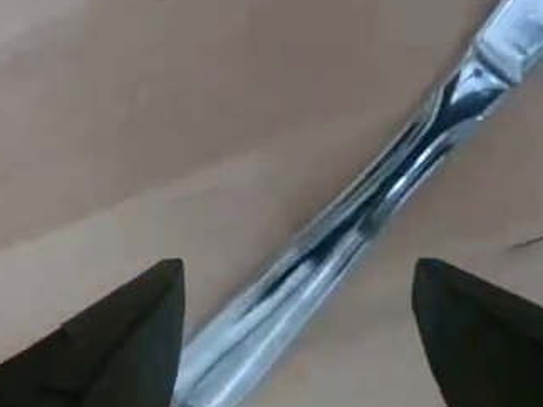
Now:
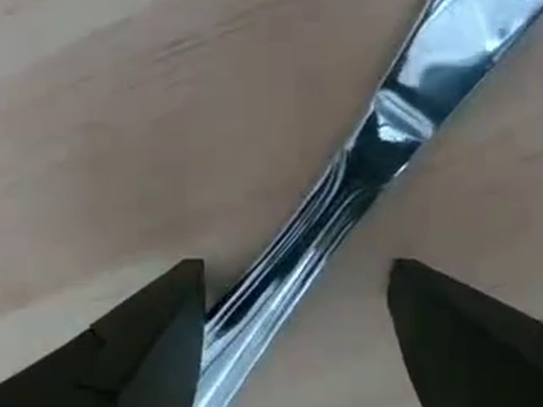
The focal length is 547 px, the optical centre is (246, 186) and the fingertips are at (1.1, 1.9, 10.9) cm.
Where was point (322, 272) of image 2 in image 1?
[396, 215]
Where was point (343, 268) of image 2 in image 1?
[416, 212]
